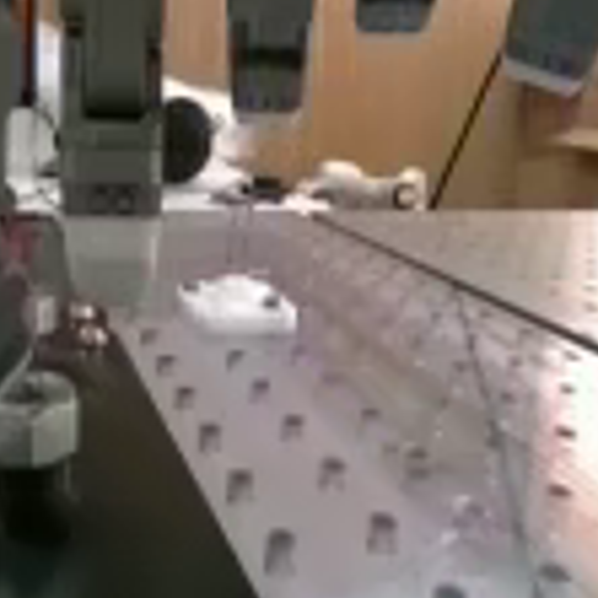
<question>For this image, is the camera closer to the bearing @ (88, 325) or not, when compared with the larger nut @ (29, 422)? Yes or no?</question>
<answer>No</answer>
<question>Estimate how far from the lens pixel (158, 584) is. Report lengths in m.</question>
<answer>Approximately 0.127 meters</answer>
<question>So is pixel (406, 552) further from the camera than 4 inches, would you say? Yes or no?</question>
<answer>Yes</answer>
